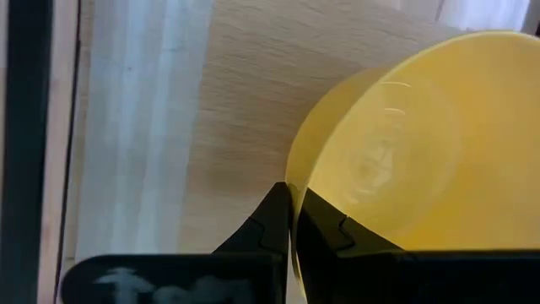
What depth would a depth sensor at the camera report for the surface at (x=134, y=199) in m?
roughly 0.125 m
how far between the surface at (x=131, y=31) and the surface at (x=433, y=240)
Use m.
roughly 0.176 m
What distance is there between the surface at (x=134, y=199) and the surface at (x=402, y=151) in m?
roughly 0.134 m
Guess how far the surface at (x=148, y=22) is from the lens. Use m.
roughly 0.113 m
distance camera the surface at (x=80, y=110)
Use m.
roughly 0.114 m
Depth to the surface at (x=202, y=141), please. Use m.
roughly 0.127 m
